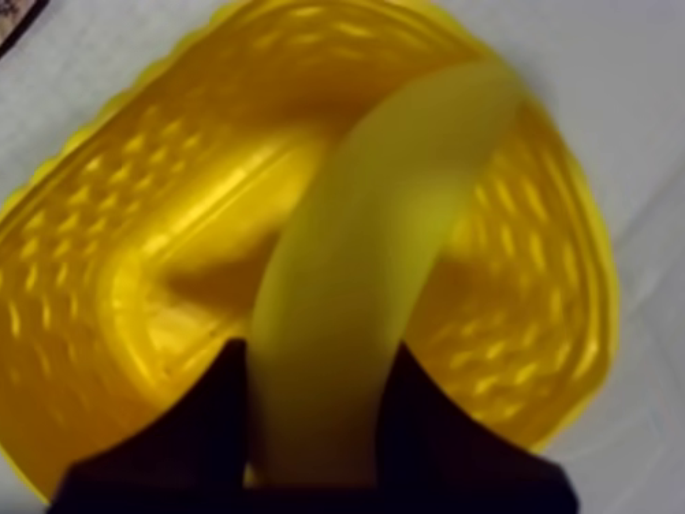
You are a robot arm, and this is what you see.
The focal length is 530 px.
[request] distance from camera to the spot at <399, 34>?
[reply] The camera is 16.0 cm from the spot at <399, 34>.
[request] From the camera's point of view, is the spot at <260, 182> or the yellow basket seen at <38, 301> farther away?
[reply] The spot at <260, 182> is the more distant one.
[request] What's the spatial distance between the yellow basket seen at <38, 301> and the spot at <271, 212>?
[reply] Close to 11.0 cm.
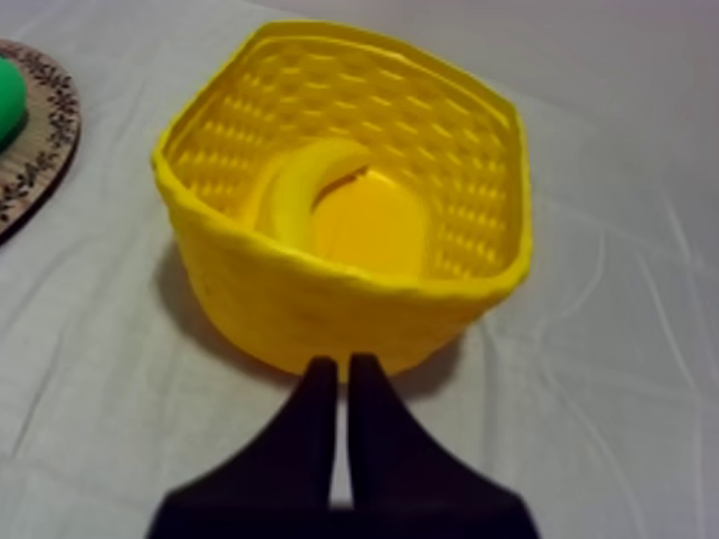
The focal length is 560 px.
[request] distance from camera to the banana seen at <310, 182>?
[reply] The camera is 36.0 cm from the banana seen at <310, 182>.
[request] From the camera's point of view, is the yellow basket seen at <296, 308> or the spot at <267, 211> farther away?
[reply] The spot at <267, 211> is the more distant one.
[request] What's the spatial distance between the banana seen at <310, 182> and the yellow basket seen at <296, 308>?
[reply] Close to 15.0 cm.
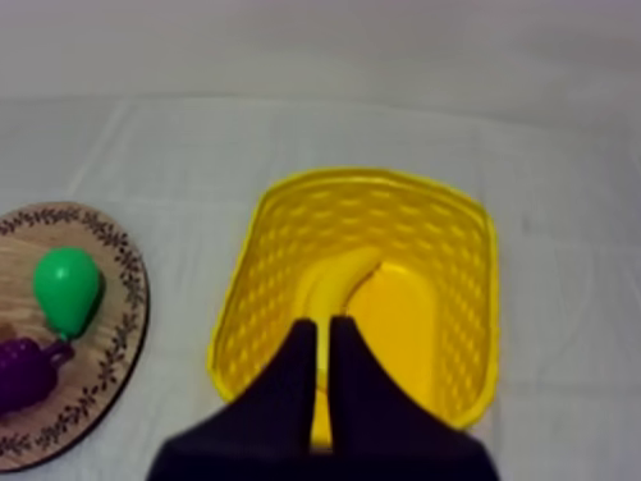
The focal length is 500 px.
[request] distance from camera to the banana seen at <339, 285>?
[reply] The camera is 43.2 cm from the banana seen at <339, 285>.
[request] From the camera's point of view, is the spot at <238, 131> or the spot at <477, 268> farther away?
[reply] The spot at <238, 131> is the more distant one.
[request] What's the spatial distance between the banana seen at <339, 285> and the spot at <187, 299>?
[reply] Close to 13.8 cm.
